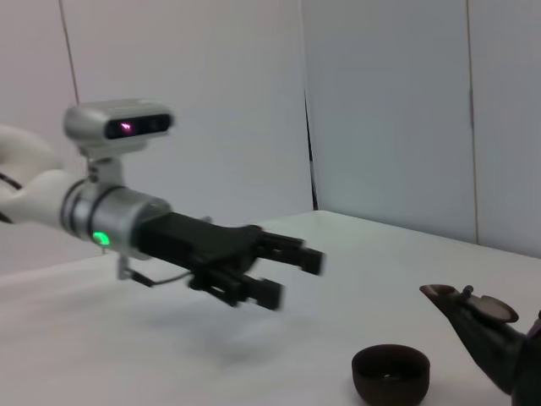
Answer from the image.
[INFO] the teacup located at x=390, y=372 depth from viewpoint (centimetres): 37.8
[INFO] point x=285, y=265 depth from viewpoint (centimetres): 68.1
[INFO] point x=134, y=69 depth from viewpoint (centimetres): 79.6
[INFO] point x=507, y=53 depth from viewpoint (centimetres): 59.0
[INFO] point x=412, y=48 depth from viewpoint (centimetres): 70.8
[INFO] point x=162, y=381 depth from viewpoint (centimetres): 41.3
